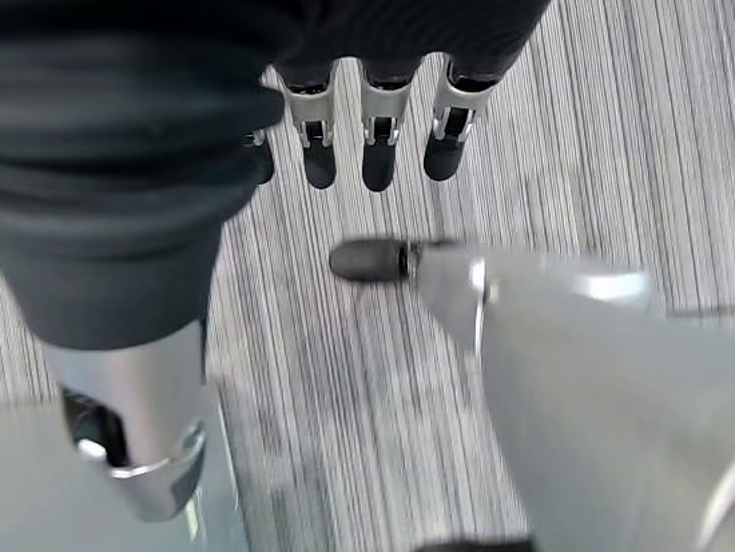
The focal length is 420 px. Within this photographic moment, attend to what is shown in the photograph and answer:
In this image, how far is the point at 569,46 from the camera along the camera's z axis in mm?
565

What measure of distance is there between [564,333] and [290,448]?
538 millimetres

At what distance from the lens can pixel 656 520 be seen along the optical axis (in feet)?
0.289

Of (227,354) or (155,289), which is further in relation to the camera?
(227,354)

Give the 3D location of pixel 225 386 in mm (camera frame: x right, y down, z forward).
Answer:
(-205, 159, 588)

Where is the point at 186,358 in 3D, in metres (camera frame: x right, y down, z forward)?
(-0.030, 0.014, 0.068)

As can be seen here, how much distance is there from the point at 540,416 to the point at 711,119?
2.066 ft

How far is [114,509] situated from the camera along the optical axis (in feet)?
1.093

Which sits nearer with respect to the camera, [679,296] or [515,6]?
[515,6]

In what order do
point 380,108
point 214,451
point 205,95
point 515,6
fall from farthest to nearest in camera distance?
1. point 214,451
2. point 380,108
3. point 515,6
4. point 205,95

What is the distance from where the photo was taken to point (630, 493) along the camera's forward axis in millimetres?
95

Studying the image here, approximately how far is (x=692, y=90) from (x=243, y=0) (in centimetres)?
69.8

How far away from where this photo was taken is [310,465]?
0.589 m

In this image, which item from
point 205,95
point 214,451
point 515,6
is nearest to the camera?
point 205,95

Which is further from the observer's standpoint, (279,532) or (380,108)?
(279,532)

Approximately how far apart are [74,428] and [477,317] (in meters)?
0.161

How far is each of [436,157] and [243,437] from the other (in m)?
0.536

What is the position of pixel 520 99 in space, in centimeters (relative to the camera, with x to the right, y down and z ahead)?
(19.7, -22.8, 56.6)

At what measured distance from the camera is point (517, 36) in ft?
0.320

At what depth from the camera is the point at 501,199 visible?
56.9cm

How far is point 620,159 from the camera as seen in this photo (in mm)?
568

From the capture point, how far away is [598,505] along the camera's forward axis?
0.102 metres

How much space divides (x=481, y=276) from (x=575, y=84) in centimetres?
49.2
